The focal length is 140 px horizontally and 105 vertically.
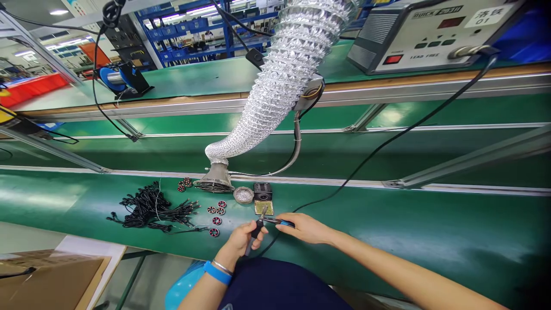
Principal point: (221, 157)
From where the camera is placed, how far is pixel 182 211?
0.589m

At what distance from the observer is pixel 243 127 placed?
11.74 inches

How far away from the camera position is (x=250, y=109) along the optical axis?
0.834ft

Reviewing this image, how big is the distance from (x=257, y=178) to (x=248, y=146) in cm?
34.2

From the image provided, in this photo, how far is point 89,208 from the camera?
71.3 cm

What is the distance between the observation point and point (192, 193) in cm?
68.0

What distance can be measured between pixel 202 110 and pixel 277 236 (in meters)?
0.667

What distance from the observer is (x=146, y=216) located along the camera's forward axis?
0.603 metres

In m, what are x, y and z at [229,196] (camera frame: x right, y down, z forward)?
(0.038, 0.242, 0.636)

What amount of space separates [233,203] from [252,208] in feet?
0.276

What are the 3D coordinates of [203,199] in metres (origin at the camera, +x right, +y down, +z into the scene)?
(-0.088, 0.263, 0.647)

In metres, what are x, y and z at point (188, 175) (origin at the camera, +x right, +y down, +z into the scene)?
(-0.191, 0.137, 0.786)

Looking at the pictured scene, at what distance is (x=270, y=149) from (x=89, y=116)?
2.855 feet

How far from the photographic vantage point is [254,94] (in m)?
0.234

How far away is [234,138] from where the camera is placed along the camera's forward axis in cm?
35.1

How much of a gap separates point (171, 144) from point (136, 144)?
10.72 inches

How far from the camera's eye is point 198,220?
1.904 feet

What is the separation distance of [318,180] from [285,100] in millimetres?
590
